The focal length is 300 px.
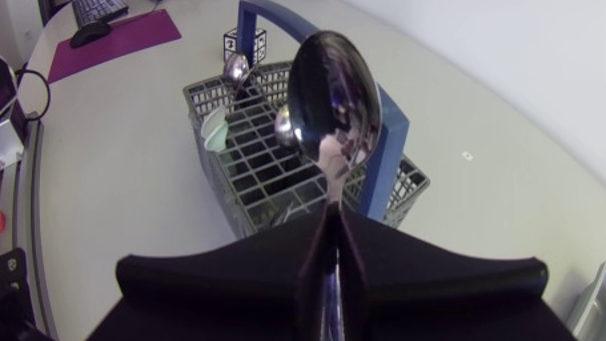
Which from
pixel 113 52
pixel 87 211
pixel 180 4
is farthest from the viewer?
pixel 180 4

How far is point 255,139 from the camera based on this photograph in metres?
0.261

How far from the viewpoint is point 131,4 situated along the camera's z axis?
76.6cm

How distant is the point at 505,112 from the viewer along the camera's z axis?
535 mm

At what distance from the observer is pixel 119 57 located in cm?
54.9

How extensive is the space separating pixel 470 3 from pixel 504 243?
54.5 cm

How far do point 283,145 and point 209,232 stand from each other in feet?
0.502

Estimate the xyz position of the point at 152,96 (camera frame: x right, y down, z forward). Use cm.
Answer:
(-26.3, -11.9, 46.8)

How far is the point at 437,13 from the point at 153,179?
71.8 cm

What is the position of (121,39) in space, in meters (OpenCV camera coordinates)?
(-0.458, -0.302, 0.599)

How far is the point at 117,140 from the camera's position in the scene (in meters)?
0.395

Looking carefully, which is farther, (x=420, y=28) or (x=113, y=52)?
(x=420, y=28)

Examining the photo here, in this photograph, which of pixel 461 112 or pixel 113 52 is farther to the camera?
pixel 113 52

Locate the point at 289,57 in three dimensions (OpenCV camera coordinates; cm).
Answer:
(-3.0, -22.6, 58.2)

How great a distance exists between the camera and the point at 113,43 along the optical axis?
58.4 cm

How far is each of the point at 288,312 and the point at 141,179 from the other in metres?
0.378

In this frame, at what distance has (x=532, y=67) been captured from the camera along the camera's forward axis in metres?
0.488

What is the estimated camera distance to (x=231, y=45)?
0.517m

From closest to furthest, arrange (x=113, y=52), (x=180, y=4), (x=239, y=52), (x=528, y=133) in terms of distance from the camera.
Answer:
(x=239, y=52) → (x=528, y=133) → (x=113, y=52) → (x=180, y=4)

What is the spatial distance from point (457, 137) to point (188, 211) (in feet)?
1.400

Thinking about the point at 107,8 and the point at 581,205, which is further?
the point at 107,8

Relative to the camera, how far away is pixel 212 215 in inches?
13.31

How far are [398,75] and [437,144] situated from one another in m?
0.204
